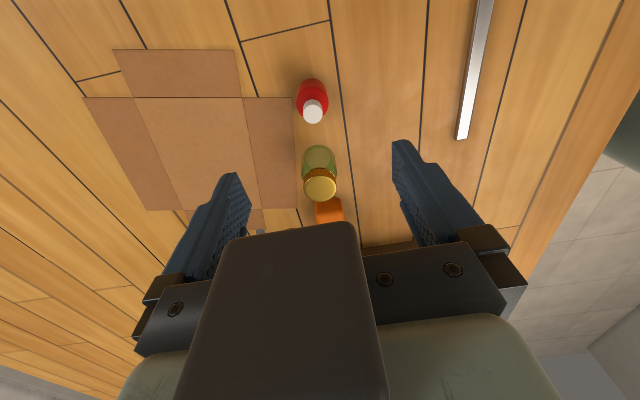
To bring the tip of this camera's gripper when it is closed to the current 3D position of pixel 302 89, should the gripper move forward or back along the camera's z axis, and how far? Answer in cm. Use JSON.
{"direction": "forward", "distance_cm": 10.6}

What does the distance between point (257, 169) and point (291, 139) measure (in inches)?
2.79

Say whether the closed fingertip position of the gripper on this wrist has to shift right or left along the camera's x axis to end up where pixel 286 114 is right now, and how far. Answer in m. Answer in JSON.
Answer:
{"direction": "left", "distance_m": 0.040}

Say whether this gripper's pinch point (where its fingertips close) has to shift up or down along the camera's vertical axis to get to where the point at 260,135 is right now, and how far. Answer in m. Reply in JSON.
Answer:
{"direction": "up", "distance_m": 0.071}

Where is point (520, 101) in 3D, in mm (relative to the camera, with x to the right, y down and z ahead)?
(258, -127, 319)

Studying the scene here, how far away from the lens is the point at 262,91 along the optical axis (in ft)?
0.983

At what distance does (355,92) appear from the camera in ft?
0.998

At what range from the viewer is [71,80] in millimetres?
285

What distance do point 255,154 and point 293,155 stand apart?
53 mm

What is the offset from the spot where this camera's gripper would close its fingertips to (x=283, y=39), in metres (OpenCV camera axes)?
(-0.037, -0.158, 0.110)

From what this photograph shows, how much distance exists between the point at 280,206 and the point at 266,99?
0.172 meters

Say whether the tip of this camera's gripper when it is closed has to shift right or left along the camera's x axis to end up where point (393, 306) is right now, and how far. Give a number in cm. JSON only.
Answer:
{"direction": "right", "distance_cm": 2.1}

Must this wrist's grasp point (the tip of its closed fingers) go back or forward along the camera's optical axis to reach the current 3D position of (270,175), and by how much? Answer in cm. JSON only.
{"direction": "forward", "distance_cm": 21.5}

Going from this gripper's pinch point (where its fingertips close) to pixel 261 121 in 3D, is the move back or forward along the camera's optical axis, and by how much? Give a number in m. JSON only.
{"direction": "forward", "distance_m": 0.163}

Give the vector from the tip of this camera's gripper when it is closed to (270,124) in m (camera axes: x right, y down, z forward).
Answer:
(-0.062, -0.083, 0.166)

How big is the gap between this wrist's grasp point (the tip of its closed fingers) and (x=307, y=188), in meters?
0.144

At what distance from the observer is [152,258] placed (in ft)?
1.597

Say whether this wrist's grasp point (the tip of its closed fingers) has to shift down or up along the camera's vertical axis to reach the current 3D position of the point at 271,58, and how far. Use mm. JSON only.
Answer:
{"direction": "up", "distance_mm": 143}

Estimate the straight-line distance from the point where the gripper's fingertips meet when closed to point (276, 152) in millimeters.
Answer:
207

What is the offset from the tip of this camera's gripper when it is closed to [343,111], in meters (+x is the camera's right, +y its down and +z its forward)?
(0.033, -0.098, 0.161)
